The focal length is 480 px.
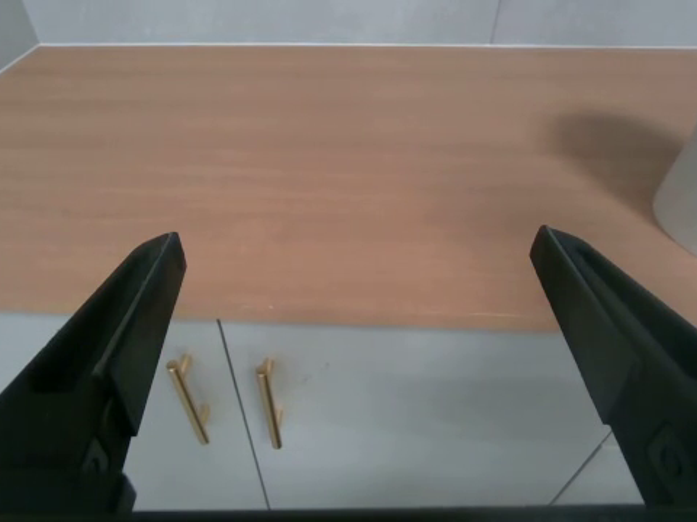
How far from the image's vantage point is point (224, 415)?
0.530m

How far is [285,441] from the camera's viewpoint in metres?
0.577

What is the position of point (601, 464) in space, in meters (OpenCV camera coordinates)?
(0.323, 0.261, 0.613)

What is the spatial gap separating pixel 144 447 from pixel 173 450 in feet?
0.119

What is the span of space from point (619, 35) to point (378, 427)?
0.780 m

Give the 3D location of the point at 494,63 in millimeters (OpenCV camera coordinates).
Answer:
(241, -329, 801)

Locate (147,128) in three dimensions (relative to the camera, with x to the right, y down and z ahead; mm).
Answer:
(-254, -168, 588)

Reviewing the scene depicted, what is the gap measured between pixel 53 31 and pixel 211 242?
2.197 ft

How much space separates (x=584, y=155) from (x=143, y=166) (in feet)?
1.675

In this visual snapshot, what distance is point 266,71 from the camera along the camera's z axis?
0.742m

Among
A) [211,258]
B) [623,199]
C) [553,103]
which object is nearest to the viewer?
[211,258]

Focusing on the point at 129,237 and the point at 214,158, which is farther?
the point at 214,158

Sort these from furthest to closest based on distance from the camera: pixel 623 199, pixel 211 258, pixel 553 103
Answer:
pixel 553 103 > pixel 623 199 > pixel 211 258

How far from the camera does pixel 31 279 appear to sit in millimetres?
386

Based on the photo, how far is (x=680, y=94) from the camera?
27.94 inches

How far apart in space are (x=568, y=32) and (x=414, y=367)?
0.699 meters

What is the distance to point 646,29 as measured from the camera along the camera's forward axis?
0.830 m

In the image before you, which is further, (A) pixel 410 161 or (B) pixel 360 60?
(B) pixel 360 60

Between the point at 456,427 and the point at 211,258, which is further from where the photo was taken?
the point at 456,427

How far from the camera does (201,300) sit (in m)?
0.373

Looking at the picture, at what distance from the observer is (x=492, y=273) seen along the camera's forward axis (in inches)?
16.11

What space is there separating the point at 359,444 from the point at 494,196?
0.332 metres

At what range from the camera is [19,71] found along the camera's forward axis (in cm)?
72.4
